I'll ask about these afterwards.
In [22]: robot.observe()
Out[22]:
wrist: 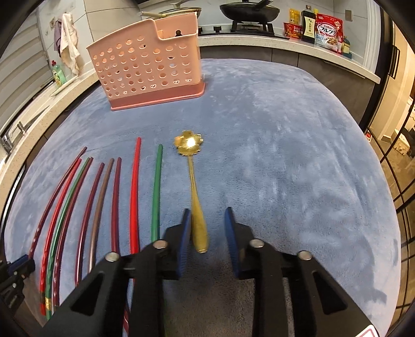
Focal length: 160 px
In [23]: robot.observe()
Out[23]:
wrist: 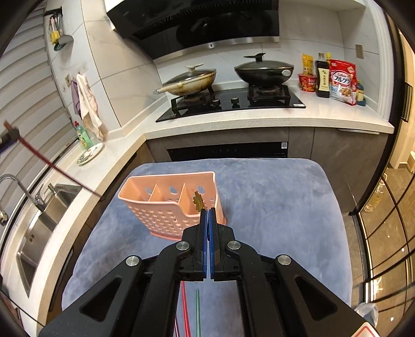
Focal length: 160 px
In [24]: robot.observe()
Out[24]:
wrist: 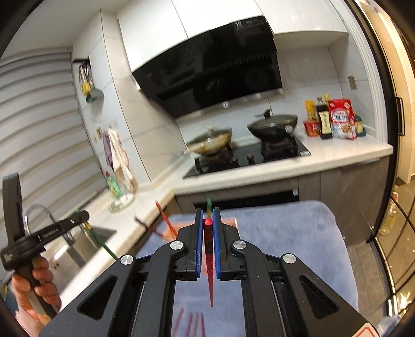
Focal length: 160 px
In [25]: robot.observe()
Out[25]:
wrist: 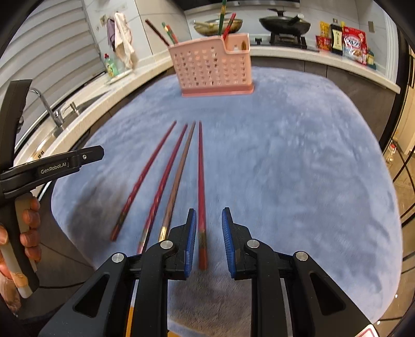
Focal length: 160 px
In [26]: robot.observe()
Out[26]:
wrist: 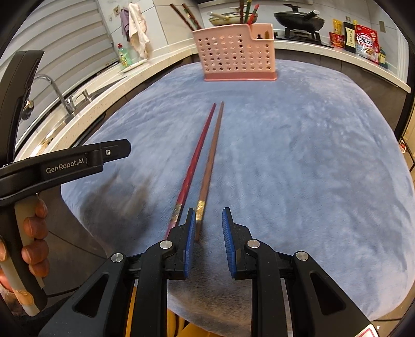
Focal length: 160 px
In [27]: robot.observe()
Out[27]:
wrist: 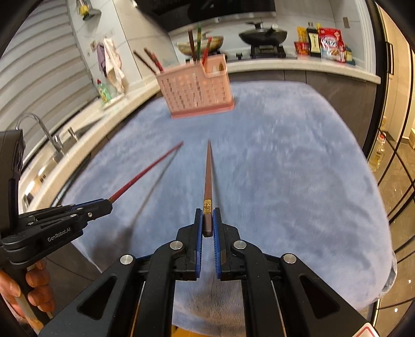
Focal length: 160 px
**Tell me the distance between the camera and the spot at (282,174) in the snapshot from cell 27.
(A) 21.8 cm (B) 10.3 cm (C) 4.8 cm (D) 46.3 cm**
A

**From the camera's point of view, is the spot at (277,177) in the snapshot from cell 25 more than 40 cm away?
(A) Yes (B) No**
B

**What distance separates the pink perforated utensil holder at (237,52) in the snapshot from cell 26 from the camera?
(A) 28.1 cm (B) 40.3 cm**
A

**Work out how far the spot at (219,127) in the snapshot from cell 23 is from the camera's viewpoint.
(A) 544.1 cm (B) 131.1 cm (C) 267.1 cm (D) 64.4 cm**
D

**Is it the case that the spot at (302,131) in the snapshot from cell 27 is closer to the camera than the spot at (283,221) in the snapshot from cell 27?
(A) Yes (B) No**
B

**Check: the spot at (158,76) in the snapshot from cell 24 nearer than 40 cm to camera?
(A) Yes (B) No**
B

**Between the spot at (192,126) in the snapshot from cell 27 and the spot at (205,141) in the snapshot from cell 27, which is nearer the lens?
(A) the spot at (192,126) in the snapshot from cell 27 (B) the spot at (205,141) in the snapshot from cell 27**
B

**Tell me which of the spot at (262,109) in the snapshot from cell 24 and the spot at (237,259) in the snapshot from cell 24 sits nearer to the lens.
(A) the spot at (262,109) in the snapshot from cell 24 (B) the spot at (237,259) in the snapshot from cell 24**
B

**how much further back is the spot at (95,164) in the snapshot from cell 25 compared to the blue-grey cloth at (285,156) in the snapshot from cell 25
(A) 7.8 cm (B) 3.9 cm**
A

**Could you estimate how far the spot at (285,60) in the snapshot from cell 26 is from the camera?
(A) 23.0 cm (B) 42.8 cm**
B

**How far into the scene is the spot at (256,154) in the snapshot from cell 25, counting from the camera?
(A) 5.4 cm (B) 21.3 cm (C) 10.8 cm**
B

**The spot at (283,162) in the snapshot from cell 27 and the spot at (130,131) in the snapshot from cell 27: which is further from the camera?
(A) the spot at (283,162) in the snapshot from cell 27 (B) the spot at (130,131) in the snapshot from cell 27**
B

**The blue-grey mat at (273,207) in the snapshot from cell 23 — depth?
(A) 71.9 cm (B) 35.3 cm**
B

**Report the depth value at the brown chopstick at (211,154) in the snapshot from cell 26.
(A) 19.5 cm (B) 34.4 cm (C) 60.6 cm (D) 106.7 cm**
A

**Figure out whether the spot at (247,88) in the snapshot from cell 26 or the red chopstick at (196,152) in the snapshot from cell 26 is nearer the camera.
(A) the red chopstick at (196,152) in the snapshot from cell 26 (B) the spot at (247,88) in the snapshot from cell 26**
A

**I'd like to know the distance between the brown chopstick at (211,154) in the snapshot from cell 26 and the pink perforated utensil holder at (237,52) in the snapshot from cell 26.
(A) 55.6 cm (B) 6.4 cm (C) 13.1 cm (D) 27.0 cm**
D

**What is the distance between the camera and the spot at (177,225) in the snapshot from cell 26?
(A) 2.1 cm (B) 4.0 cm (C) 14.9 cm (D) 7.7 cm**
C

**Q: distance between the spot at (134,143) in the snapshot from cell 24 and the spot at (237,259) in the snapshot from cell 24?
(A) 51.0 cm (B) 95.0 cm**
B

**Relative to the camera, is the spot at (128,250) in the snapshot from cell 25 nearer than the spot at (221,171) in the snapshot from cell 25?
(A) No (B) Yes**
B

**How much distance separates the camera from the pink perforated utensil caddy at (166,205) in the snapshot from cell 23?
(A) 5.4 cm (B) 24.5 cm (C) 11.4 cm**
B

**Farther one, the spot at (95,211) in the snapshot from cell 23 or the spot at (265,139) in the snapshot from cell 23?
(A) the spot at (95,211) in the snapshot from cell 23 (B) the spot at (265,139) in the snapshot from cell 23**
B

